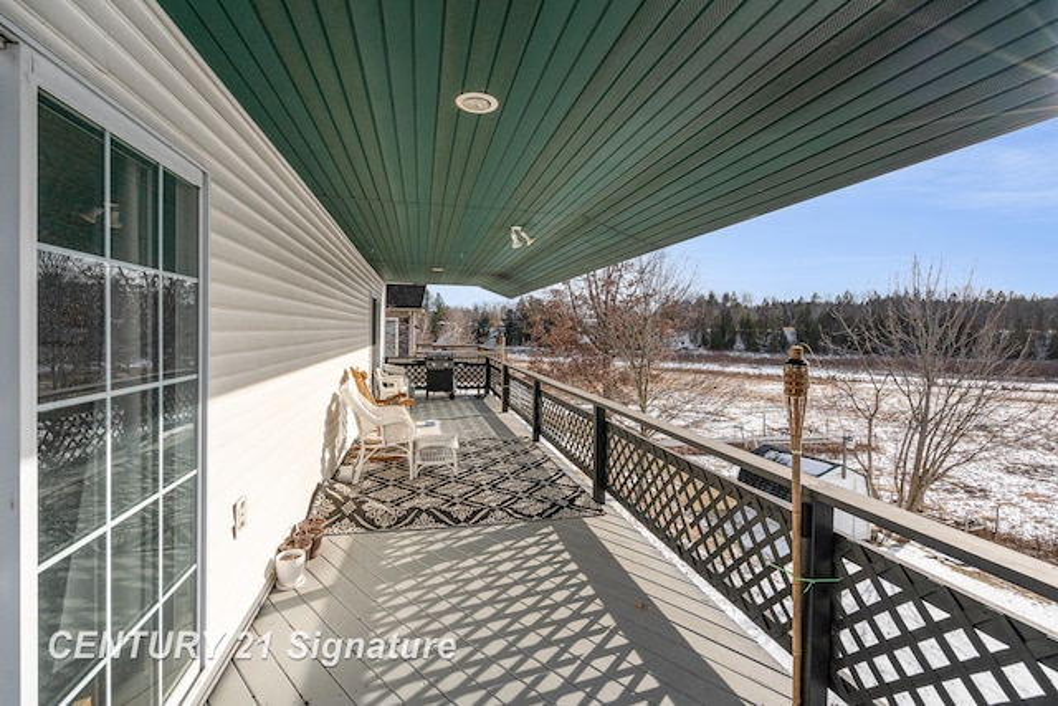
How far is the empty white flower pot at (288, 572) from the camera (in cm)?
286.3
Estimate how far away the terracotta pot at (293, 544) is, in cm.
312.3
